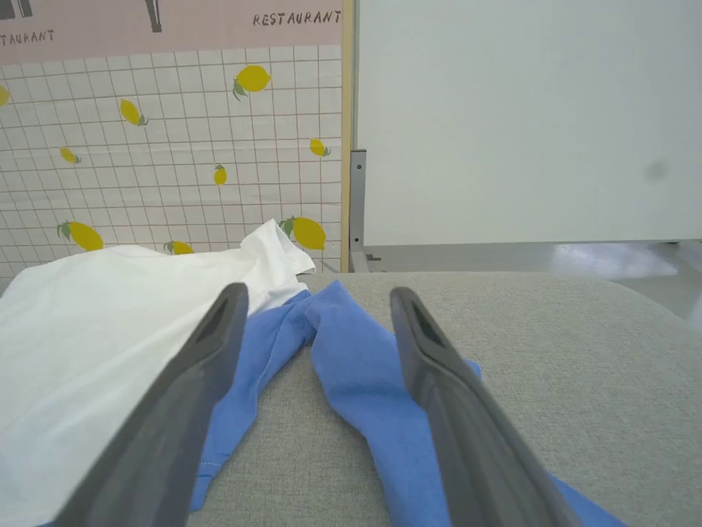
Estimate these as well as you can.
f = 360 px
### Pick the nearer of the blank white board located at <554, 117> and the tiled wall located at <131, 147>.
The tiled wall.

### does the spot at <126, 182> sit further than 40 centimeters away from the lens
Yep.

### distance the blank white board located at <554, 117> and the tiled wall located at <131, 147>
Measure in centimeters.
104.5 centimeters.

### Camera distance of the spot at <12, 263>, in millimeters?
883 millimeters.

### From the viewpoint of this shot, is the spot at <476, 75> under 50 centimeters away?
Nope.

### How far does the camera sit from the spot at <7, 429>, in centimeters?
18.9 centimeters.

